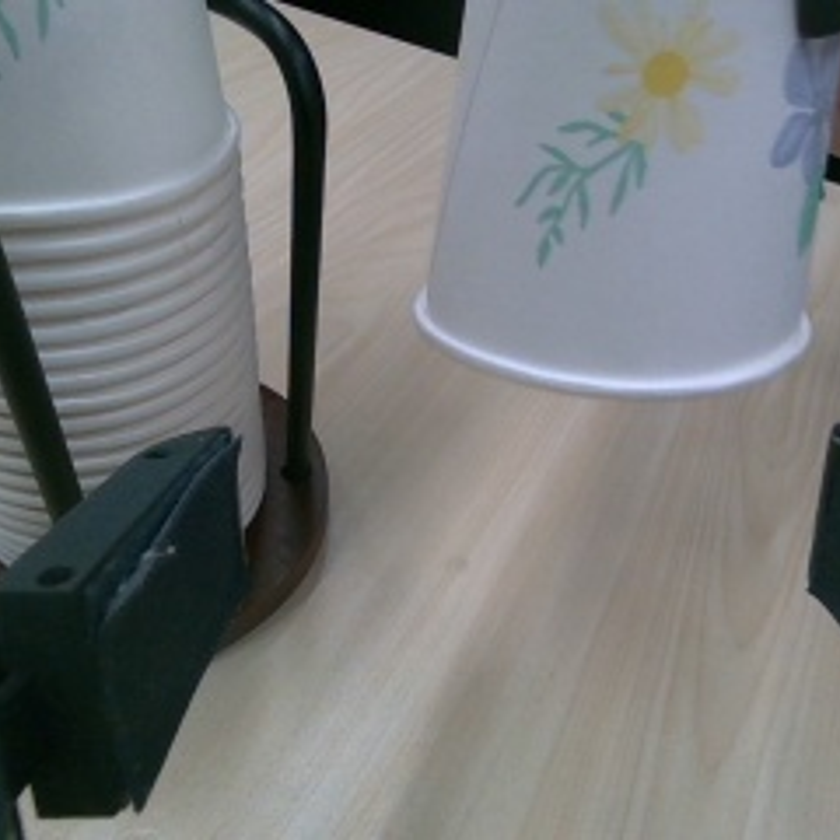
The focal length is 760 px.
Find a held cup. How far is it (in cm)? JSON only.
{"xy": [624, 194], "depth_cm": 10.6}
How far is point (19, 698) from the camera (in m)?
0.063
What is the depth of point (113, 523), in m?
0.073
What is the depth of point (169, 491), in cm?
8.0
